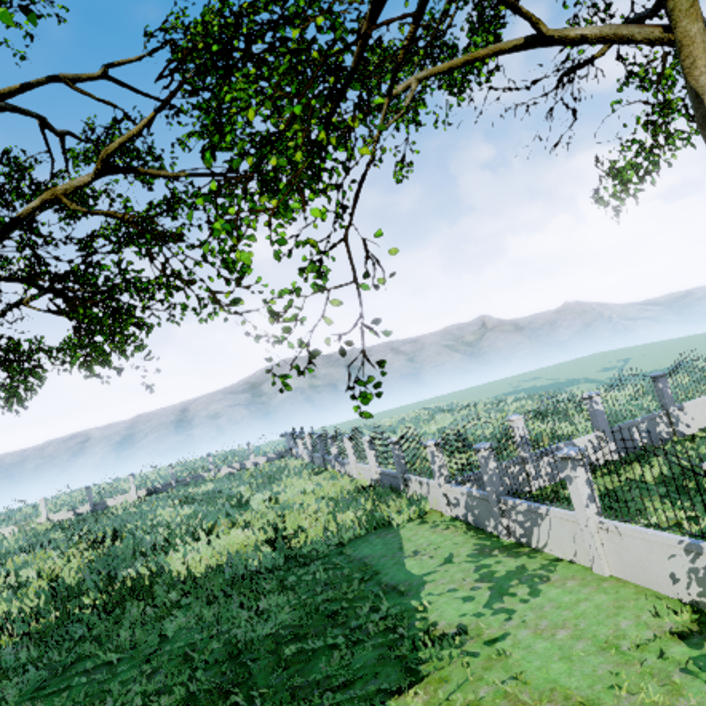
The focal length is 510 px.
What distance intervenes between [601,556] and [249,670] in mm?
6895

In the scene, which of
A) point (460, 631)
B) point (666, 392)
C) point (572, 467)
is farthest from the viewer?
point (666, 392)

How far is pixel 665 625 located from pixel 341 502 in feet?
43.7

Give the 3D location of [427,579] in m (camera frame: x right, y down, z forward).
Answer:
(1.64, 5.02, 11.81)

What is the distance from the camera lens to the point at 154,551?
1836 centimetres

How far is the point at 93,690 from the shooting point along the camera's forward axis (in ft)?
34.0

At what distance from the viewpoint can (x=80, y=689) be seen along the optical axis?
1057cm

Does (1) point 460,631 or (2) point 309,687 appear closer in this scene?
(2) point 309,687

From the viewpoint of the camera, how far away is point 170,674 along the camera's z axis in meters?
10.2

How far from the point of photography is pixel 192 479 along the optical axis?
4066 centimetres

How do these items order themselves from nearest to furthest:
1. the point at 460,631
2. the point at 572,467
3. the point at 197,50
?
the point at 460,631
the point at 572,467
the point at 197,50

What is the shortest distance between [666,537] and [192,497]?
28.8 meters

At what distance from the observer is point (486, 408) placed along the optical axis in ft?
136

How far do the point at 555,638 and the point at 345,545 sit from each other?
827 cm

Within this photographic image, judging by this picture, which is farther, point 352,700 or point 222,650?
point 222,650

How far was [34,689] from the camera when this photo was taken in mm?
11106

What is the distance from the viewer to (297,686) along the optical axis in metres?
8.75

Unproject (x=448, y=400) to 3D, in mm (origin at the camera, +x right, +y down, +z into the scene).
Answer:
(12835, 6231, 70651)

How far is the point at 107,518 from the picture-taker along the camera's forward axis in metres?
32.1

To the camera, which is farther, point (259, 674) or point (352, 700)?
point (259, 674)

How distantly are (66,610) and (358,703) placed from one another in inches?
445

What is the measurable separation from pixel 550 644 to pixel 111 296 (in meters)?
16.7

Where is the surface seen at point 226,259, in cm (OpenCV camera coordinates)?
(-375, -277, 1475)
